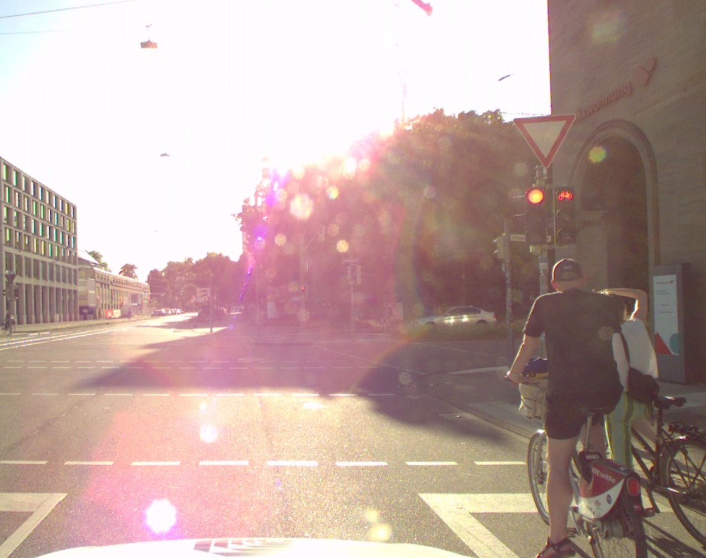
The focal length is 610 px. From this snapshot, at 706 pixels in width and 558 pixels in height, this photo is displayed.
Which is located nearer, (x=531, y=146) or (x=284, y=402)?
(x=531, y=146)

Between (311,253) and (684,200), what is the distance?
119ft

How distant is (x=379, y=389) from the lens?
12129 millimetres

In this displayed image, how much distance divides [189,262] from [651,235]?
69.9 metres

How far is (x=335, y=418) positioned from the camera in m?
8.90

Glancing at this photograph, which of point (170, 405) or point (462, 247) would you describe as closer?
point (170, 405)

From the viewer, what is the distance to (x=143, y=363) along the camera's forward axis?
16683 mm

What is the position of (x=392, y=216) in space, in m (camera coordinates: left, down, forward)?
(-2.18, -4.23, 44.15)

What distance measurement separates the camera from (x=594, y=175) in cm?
1474

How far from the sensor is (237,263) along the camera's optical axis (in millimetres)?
77987

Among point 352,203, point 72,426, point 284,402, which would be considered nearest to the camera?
point 72,426

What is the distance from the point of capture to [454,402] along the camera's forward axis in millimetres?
10607

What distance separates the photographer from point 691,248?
11410 mm

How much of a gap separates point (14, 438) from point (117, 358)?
38.5ft

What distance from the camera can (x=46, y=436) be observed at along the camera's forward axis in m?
6.88

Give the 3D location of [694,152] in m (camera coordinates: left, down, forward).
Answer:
(-5.36, -2.00, 11.37)

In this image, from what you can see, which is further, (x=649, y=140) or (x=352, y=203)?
(x=352, y=203)

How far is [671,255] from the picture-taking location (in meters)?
11.9

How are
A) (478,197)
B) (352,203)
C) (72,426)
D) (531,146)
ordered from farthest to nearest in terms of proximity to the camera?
(352,203) → (478,197) → (531,146) → (72,426)

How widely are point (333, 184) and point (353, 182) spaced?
204 cm

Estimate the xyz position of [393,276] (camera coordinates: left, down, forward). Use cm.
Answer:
(-252, -12, 4767)

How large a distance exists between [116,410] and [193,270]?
220 ft

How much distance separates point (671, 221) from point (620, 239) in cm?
333
